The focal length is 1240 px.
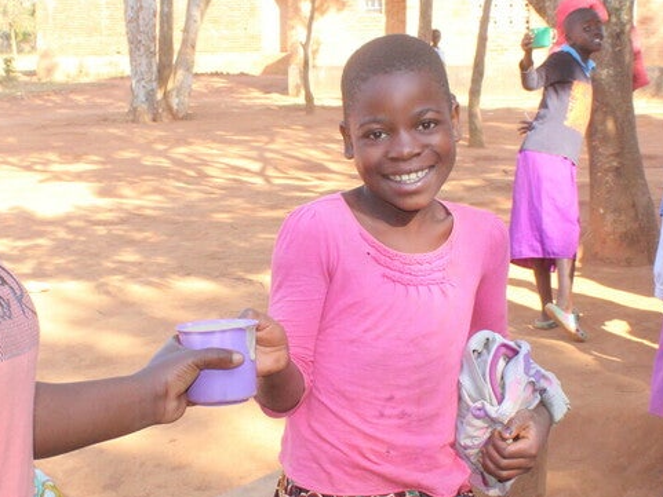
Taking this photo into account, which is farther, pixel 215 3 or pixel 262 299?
pixel 215 3

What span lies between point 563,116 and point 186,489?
3049mm

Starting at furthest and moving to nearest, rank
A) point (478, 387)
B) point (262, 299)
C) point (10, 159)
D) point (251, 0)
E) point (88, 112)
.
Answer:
1. point (251, 0)
2. point (88, 112)
3. point (10, 159)
4. point (262, 299)
5. point (478, 387)

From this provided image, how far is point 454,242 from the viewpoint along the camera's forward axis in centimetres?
249

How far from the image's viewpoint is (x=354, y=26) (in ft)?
87.7

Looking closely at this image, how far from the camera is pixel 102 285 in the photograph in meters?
8.37

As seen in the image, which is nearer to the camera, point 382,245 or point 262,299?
point 382,245

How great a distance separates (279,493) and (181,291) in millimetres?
5591

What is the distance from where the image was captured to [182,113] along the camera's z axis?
70.6 feet

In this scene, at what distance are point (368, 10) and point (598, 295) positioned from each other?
64.0 ft

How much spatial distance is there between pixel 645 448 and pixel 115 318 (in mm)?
3402

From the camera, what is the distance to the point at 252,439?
17.8 ft

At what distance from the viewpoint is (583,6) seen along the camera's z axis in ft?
23.0

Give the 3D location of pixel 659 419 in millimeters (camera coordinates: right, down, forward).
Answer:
(1401, 732, 5367)

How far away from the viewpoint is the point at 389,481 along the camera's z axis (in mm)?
2415

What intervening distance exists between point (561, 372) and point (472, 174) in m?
7.66

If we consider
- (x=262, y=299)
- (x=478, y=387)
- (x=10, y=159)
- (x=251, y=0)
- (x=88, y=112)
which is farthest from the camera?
(x=251, y=0)

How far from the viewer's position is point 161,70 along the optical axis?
2099cm

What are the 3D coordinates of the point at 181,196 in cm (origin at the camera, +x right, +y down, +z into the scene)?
(-155, -54, 1275)

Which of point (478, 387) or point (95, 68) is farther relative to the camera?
point (95, 68)

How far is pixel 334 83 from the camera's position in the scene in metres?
27.2

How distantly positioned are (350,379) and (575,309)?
5209 millimetres

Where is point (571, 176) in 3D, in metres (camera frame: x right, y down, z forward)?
(1.27, -0.38, 6.69)
